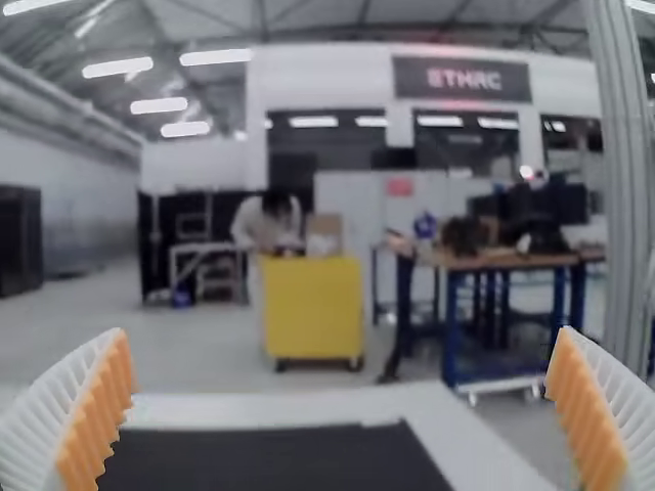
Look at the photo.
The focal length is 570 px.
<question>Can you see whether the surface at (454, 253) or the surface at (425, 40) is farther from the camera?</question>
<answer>the surface at (425, 40)</answer>
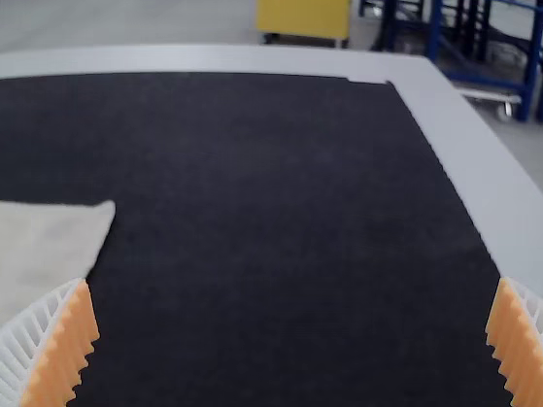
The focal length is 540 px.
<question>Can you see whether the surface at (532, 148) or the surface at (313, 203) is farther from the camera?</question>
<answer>the surface at (532, 148)</answer>
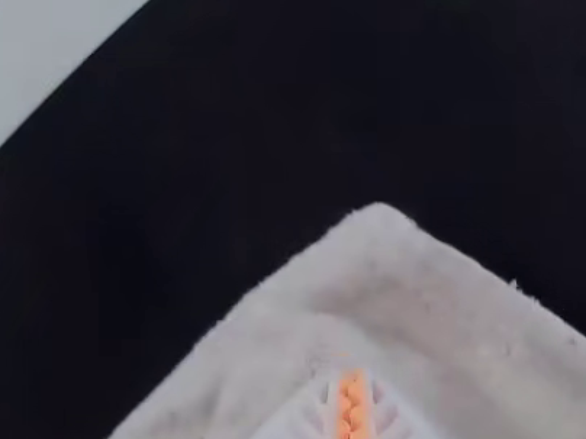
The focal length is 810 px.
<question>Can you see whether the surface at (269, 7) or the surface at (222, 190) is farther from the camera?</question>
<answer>the surface at (269, 7)</answer>
